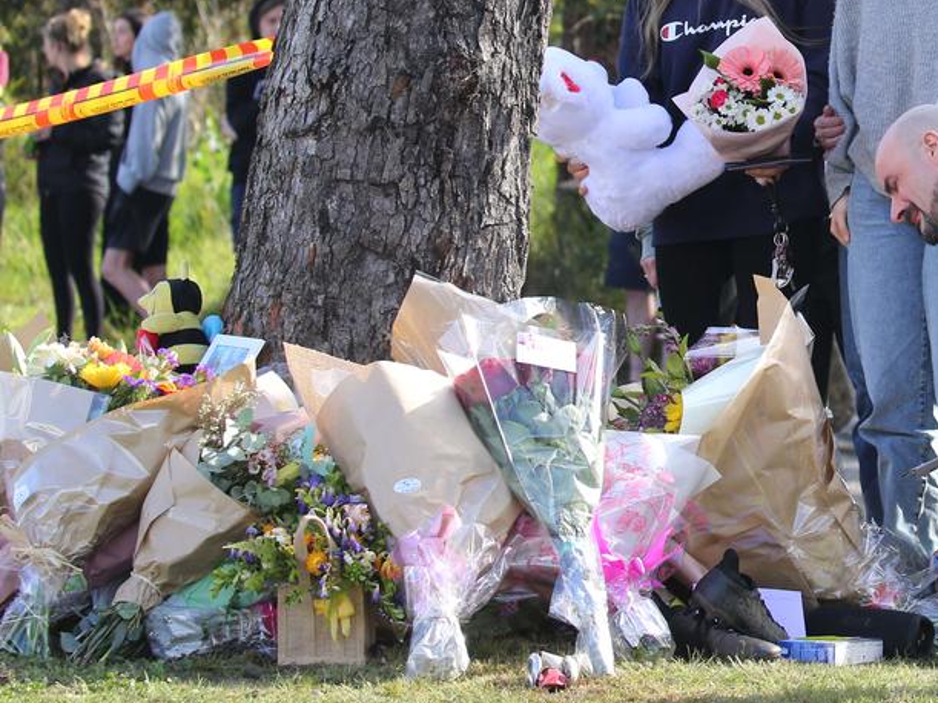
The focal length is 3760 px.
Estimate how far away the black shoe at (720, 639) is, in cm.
770.7
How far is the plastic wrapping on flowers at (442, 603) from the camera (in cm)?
720.3
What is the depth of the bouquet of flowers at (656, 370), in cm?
871.1
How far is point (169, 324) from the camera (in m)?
9.109
